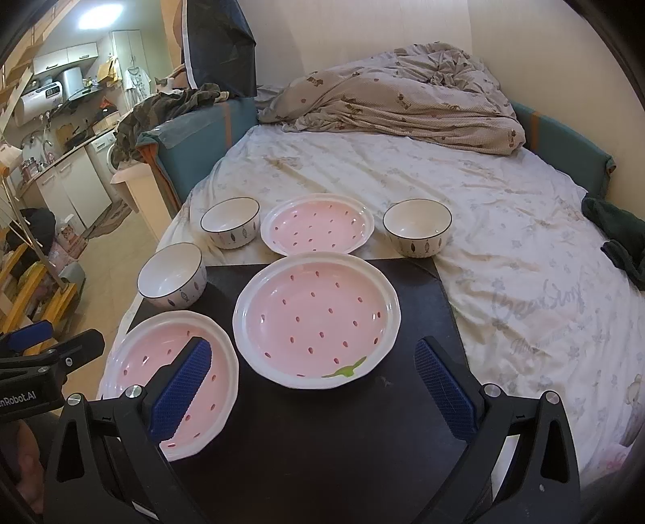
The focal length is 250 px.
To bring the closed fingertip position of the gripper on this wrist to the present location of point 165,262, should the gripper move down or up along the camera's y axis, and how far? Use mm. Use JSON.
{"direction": "up", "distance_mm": 47}

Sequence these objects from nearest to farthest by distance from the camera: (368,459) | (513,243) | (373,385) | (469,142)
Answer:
(368,459) < (373,385) < (513,243) < (469,142)

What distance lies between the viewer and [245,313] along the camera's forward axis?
294mm

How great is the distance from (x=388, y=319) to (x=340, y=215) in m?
0.259

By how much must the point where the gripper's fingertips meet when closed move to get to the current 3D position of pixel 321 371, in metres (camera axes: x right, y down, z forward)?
(0.008, 0.073, 0.119)

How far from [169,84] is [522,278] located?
1.348 m

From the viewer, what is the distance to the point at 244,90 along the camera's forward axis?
2.838 feet

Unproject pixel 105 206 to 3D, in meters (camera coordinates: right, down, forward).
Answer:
(-2.218, -0.670, 1.909)

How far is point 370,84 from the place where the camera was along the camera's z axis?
0.827m

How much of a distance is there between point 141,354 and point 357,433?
28.8 centimetres

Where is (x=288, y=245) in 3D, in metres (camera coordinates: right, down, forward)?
(-0.041, -0.040, 0.426)

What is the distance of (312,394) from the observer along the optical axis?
240 mm

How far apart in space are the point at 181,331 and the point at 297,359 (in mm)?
159

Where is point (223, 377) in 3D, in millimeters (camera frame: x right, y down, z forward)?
(-99, 120, 242)

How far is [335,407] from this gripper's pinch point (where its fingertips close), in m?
0.147

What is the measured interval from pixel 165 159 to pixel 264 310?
18.43 inches

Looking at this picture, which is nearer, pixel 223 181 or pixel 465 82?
pixel 223 181

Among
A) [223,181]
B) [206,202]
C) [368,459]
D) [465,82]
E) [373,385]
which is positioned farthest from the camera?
[465,82]

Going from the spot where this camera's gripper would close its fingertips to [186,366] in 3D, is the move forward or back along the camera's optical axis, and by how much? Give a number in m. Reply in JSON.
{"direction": "back", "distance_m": 0.045}

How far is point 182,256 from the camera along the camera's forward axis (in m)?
0.357

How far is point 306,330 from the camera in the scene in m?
0.296

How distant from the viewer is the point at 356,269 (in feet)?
1.084

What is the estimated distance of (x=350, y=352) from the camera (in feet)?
0.871

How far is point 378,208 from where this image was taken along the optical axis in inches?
18.72

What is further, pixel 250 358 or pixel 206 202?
pixel 206 202

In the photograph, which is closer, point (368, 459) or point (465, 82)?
point (368, 459)

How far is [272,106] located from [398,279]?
1172mm
